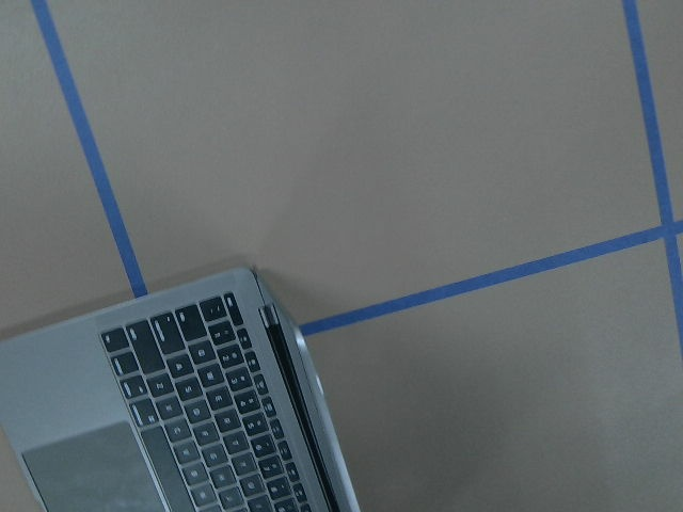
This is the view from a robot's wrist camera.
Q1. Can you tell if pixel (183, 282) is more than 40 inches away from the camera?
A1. No.

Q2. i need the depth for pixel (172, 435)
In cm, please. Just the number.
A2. 34.9

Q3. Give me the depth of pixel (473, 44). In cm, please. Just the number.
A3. 35.2

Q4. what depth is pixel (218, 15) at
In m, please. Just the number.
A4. 0.339

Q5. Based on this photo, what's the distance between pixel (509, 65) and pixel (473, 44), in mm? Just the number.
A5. 31

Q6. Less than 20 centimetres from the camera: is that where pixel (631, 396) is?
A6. No.

